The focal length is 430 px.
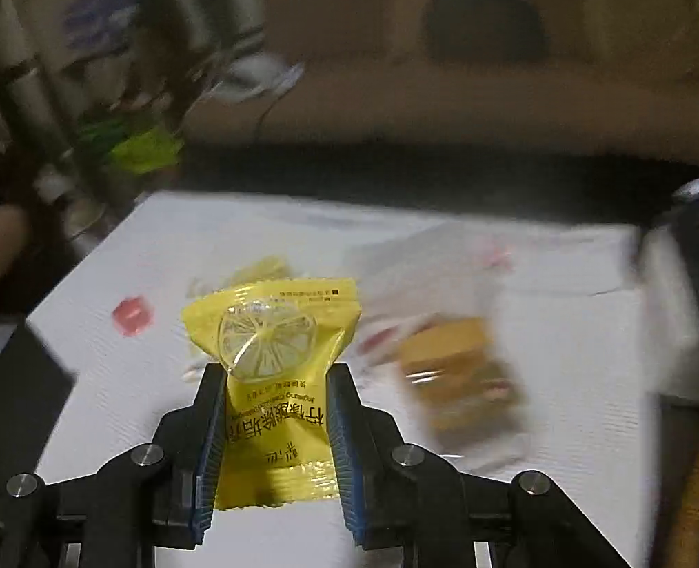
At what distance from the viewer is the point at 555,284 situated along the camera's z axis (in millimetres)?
454

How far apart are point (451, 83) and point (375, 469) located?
1143 mm

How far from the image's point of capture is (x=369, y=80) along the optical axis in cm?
114.9

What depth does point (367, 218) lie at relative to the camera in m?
0.602

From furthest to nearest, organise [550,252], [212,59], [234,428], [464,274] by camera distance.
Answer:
1. [212,59]
2. [550,252]
3. [464,274]
4. [234,428]

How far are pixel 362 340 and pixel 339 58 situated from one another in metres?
1.334

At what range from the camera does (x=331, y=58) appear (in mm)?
1430

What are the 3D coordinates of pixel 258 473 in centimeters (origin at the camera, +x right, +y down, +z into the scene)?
(-2.3, 5.2, 10.6)

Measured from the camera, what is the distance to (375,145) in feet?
3.436

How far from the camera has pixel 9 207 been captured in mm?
868

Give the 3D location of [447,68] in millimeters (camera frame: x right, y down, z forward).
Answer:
(317, -631, 1135)

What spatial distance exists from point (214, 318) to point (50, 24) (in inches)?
85.85

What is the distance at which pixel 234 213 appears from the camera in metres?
0.668

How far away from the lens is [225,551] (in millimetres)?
289

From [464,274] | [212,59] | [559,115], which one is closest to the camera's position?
[464,274]

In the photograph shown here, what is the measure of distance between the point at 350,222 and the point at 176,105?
3.246ft

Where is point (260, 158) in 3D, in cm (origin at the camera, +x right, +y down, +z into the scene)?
(-25.2, -36.2, 117.2)

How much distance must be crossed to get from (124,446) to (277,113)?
0.965 meters

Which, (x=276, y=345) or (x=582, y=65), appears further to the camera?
(x=582, y=65)

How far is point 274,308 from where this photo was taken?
0.123 m

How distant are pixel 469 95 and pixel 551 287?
0.708 meters

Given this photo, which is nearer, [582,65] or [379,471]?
[379,471]

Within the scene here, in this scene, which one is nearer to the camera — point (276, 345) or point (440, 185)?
point (276, 345)
